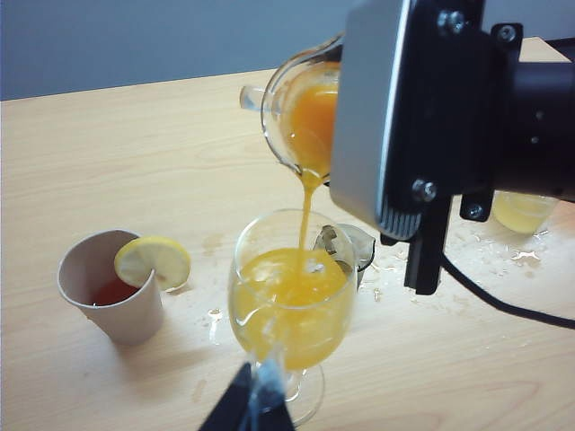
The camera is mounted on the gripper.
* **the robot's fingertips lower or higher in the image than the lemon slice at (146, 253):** lower
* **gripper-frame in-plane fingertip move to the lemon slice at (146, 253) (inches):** 4.3 to the left; 4.1 down
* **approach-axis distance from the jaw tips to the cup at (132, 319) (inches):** 7.4
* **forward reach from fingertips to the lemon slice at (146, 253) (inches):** 8.0
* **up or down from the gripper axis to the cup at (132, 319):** down
